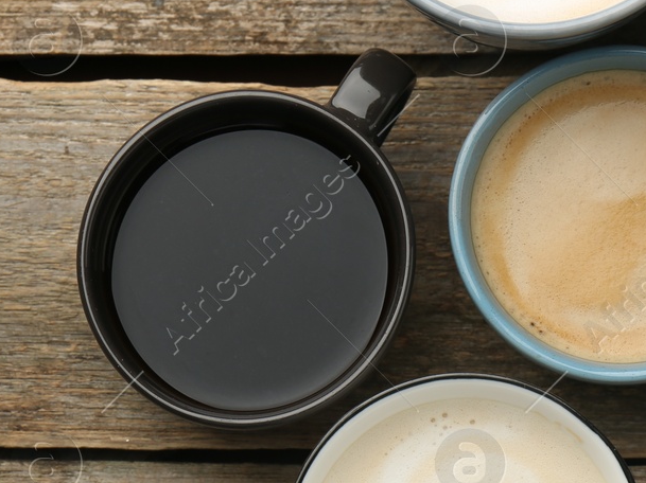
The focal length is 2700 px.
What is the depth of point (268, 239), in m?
0.780
